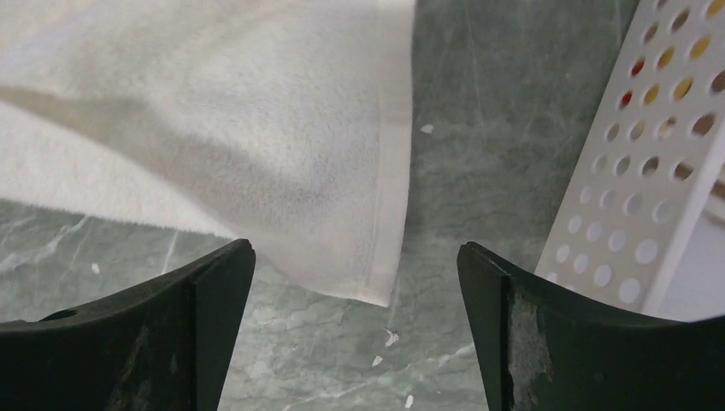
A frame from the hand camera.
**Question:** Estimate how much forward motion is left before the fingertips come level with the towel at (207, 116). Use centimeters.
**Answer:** About 7.2 cm, forward only.

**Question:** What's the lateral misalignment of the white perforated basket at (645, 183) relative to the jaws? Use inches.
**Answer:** From here, 4.3 in right.

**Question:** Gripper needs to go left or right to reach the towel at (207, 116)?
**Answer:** Left for the towel at (207, 116).

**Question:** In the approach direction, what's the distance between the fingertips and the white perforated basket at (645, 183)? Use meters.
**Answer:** Close to 0.012 m.

